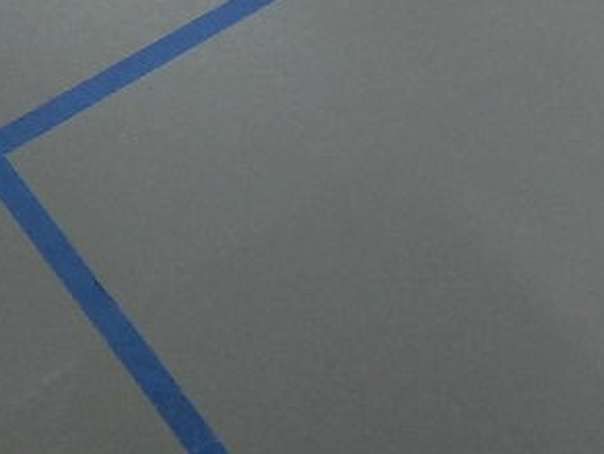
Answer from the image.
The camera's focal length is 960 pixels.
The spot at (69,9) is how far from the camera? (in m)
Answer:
It's 0.361m away.
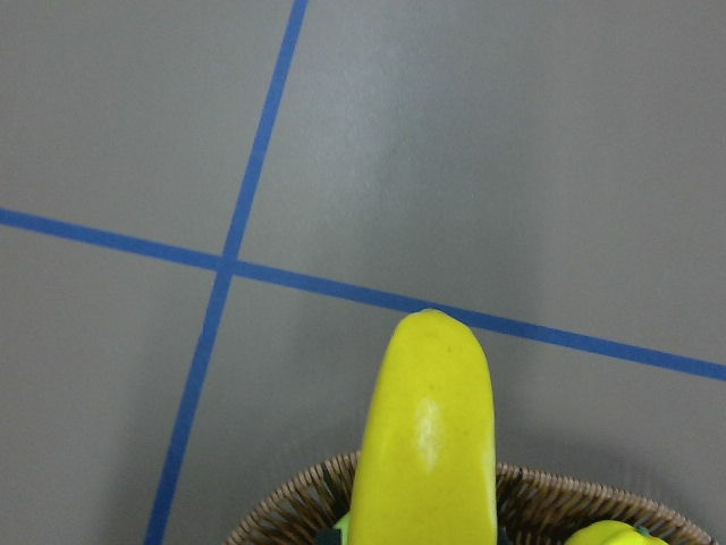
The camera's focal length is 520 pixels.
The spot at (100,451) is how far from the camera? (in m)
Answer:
It's 0.304m away.
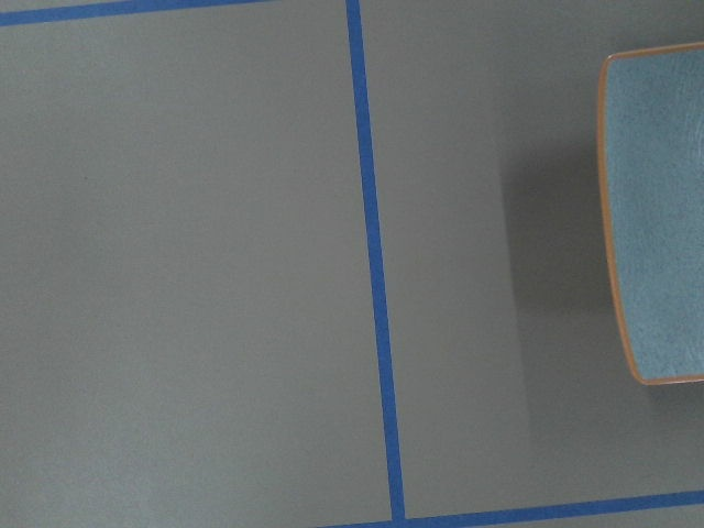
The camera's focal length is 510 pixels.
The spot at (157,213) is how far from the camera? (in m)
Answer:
It's 0.378m away.
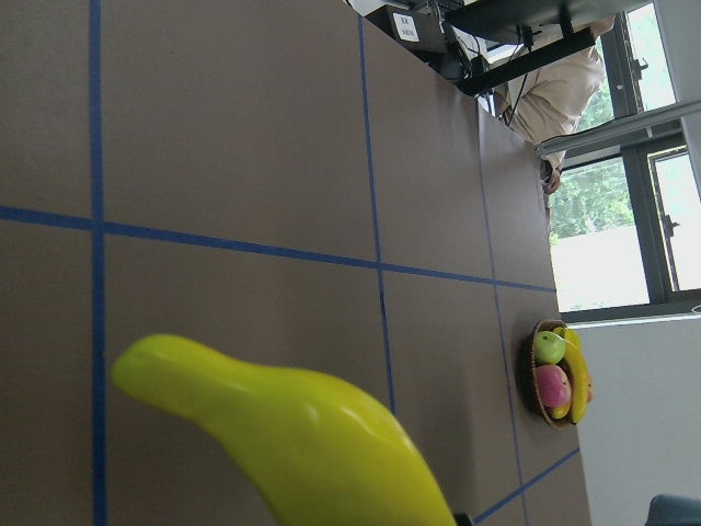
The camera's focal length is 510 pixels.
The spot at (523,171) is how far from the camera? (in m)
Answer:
It's 1.260m away.
